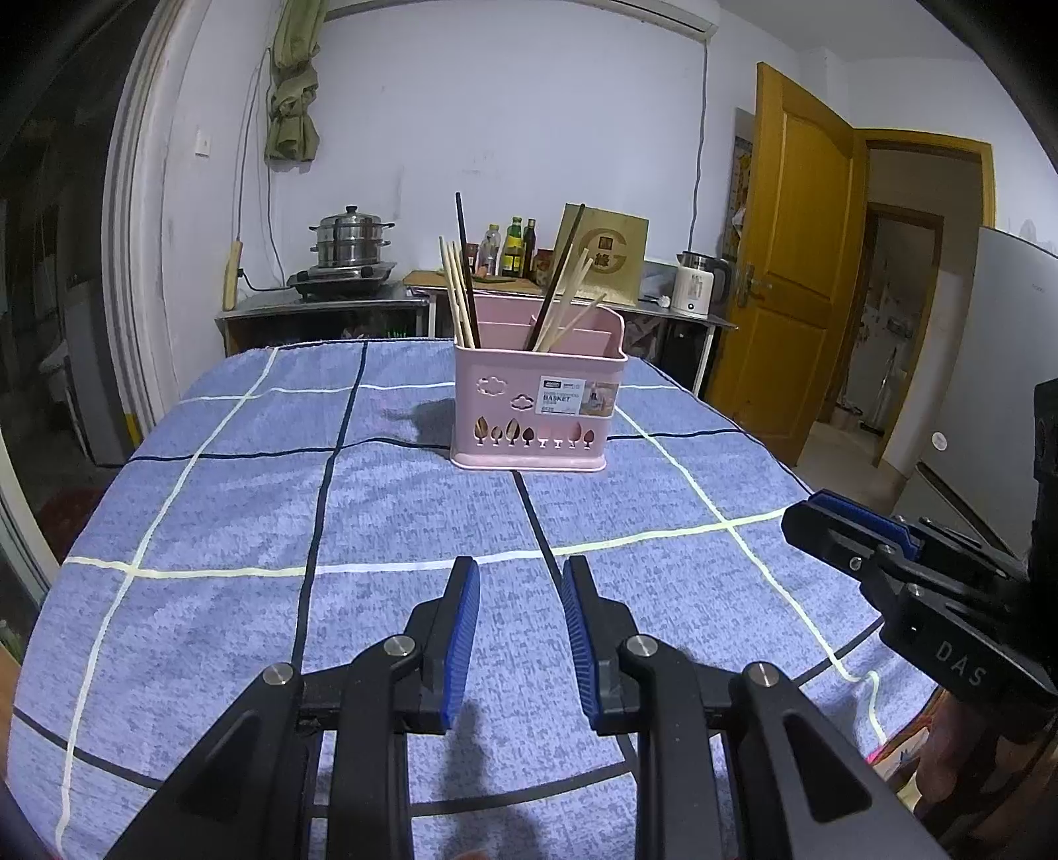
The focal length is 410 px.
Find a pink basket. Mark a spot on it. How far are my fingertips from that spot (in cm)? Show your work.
Where the fingertips would meet: pixel (524, 569), depth: about 13.1 cm
Pink basket: pixel (527, 410), depth: about 34.4 cm
Ahead = object depth - fingertip depth = 34.4 - 13.1 = 21.3 cm
Right of the fingertips: about 0.2 cm
Down from the fingertips: about -7.9 cm
Distance = sqrt(ahead^2 + right^2 + down^2) = sqrt(21.3^2 + 0.2^2 + (-7.9)^2) = 22.7 cm
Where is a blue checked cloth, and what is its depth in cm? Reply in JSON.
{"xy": [692, 559], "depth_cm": 28.6}
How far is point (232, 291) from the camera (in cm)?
100.3
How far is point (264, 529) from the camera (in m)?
0.255
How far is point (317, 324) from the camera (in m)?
1.222
